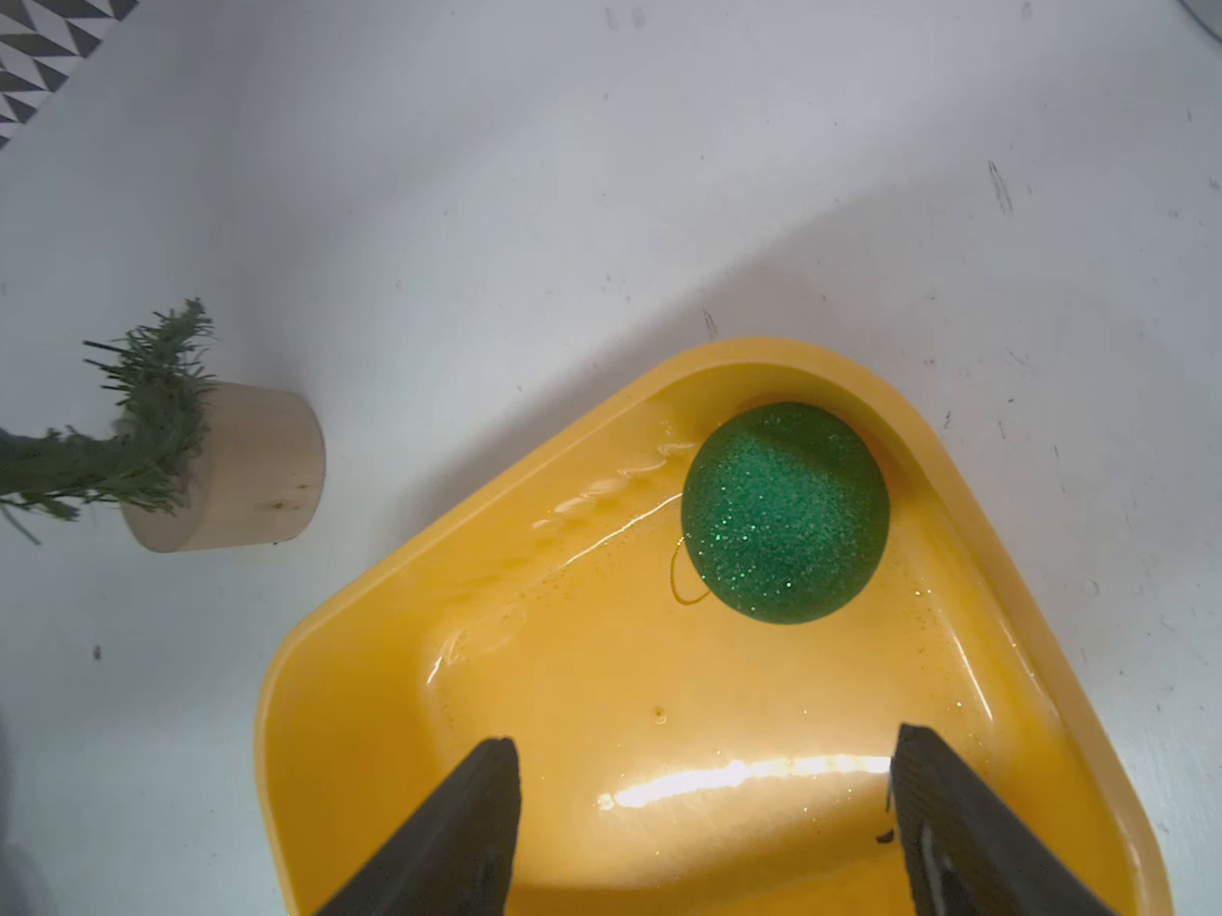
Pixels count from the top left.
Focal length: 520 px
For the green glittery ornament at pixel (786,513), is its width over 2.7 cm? Yes
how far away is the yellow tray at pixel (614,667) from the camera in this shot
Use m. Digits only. 0.202
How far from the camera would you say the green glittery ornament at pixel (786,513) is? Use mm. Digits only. 134
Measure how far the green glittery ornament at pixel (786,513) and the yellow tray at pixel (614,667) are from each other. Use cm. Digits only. 10.4
